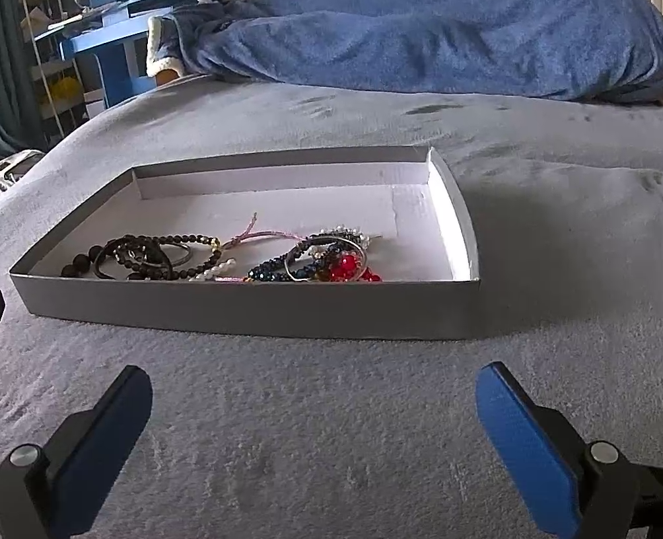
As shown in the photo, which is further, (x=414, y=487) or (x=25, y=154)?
(x=25, y=154)

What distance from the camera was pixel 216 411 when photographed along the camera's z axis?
0.169m

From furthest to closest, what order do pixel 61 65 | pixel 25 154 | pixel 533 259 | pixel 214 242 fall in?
pixel 61 65 → pixel 25 154 → pixel 214 242 → pixel 533 259

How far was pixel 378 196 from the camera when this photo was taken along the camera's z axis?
1.083 feet

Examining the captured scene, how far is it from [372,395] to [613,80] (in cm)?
89.6

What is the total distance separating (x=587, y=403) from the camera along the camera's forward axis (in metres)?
0.152

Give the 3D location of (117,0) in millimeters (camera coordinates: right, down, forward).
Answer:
(-961, -1224, 1365)

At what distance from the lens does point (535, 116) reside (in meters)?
0.574

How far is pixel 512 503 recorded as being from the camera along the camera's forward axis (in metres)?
0.122

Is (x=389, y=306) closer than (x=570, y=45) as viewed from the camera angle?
Yes

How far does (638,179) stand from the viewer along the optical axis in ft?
1.162

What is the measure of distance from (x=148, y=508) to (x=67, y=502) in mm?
87

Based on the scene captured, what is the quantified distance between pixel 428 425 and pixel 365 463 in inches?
1.25

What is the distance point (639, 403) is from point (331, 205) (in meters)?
0.258

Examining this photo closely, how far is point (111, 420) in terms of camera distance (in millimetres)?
82

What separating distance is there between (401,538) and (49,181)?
0.575 m

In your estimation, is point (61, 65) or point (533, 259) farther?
point (61, 65)

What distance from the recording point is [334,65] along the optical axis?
882 millimetres

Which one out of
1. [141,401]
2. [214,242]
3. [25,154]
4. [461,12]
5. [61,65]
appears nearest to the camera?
[141,401]

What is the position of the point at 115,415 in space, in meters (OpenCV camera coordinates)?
(-0.052, 0.036, 0.085)

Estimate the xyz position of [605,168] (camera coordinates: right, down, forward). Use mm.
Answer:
(322, -115, 386)

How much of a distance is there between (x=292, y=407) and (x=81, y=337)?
14.3 centimetres

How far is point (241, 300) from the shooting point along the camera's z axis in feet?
0.638
